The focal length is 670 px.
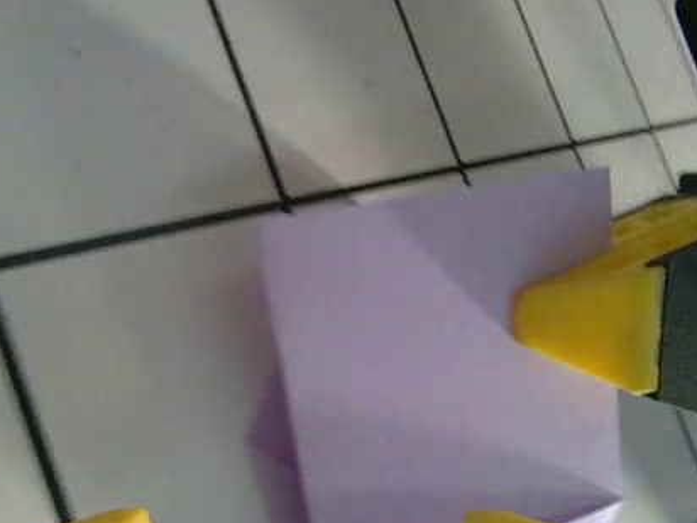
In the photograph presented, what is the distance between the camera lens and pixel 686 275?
170mm

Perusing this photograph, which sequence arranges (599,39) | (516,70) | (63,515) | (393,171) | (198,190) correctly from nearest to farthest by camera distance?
1. (63,515)
2. (198,190)
3. (393,171)
4. (516,70)
5. (599,39)

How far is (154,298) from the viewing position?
18.4 cm

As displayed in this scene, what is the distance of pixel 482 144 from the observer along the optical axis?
0.31 metres

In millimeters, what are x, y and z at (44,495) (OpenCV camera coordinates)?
(-72, 55, 150)

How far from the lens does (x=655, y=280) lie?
16.9cm

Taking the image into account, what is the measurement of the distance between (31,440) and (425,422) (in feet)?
0.33

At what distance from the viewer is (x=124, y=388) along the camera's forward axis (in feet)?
0.56

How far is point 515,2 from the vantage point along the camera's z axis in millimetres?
370

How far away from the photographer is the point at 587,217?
7.60 inches

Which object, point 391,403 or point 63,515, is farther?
point 391,403

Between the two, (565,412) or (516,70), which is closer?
(565,412)

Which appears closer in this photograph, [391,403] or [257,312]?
[391,403]

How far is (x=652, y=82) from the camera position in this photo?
1.493 feet

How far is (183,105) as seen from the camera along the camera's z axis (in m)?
0.21

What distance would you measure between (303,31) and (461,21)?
105 millimetres

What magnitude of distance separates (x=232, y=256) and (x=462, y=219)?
7.0 centimetres

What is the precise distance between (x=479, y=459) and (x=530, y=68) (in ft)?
0.77

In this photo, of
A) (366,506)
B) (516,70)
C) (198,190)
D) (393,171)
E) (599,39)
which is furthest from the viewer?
(599,39)

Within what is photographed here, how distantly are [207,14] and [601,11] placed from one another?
0.30 meters

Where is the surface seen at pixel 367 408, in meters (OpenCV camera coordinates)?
(0.005, 0.040, 0.180)

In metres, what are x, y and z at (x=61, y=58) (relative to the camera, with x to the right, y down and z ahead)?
(-0.082, -0.058, 0.187)

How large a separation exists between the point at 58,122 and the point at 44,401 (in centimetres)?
7.7
